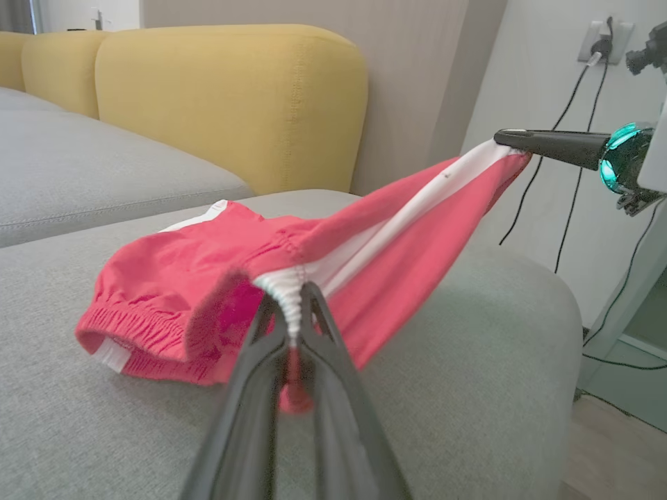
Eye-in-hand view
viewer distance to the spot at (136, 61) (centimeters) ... 108
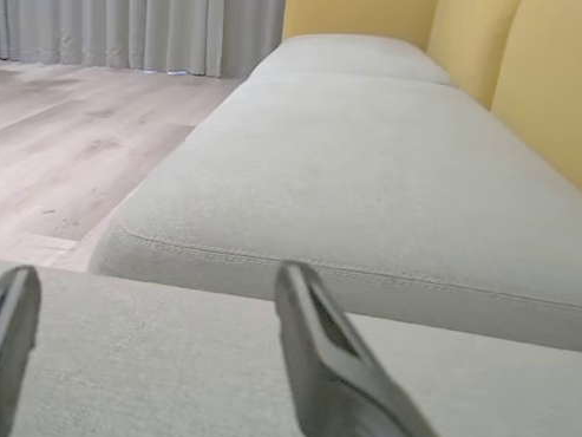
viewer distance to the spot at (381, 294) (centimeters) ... 55
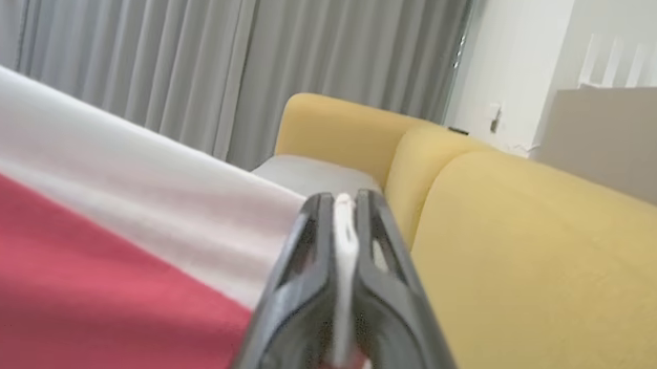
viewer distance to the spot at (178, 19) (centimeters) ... 346
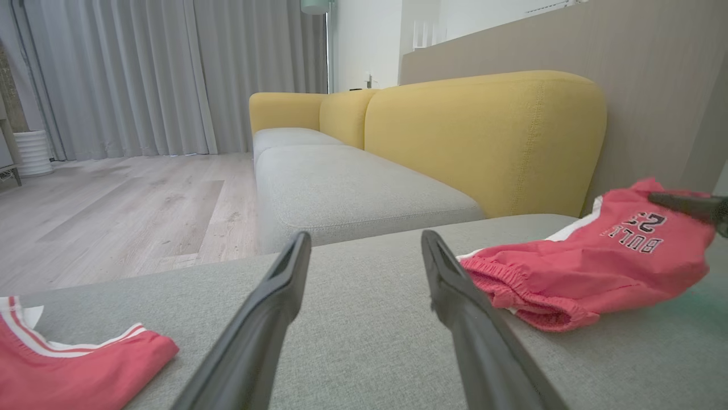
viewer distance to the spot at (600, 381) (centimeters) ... 21
